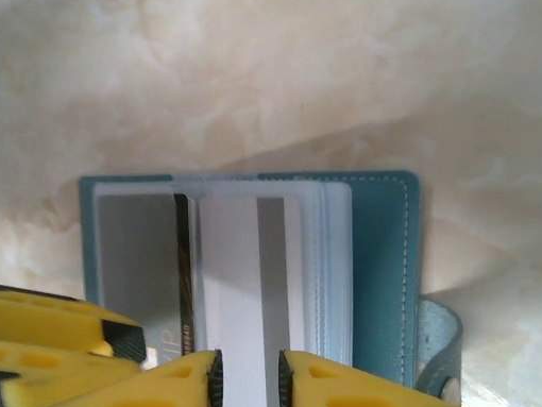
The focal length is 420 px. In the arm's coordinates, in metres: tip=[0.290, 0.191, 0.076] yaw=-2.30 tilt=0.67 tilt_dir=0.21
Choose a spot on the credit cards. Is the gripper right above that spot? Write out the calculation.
Credit cards: pixel (247, 272)
Spot straight below the gripper: (323, 318)
Error right in the picture: about -0.031 m
Error up in the picture: about 0.010 m
Picture right, in the arm's axes = (cos(yaw), sin(yaw)) = (cos(-2.30), sin(-2.30)) = (-0.666, -0.746)
Picture up, in the arm's axes = (-sin(yaw), cos(yaw)) = (0.746, -0.666)
Move = error right * picture right + error up * picture up = -0.031 * (-0.666, -0.746) + 0.010 * (0.746, -0.666) = (0.028, 0.016) m
Target = tip + move = (0.290, 0.191) + (0.028, 0.016) = (0.318, 0.207) m
Length of the move = sqrt(0.028^2 + 0.016^2) = 0.032 m
Lined up (within 0.02 m)? 0.032 >= 0.02, so no
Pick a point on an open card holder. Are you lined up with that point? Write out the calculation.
Open card holder: pixel (382, 261)
Spot straight below the gripper: (323, 318)
Error right in the picture: about 0.012 m
Error up in the picture: about 0.016 m
Picture right, in the arm's axes = (cos(yaw), sin(yaw)) = (cos(-2.30), sin(-2.30)) = (-0.666, -0.746)
Picture up, in the arm's axes = (-sin(yaw), cos(yaw)) = (0.746, -0.666)
Move = error right * picture right + error up * picture up = 0.012 * (-0.666, -0.746) + 0.016 * (0.746, -0.666) = (0.004, -0.020) m
Target = tip + move = (0.290, 0.191) + (0.004, -0.020) = (0.294, 0.171) m
Length of the move = sqrt(0.004^2 + (-0.020)^2) = 0.02040 m
Lined up (within 0.02 m)? 0.02040 >= 0.02, so no
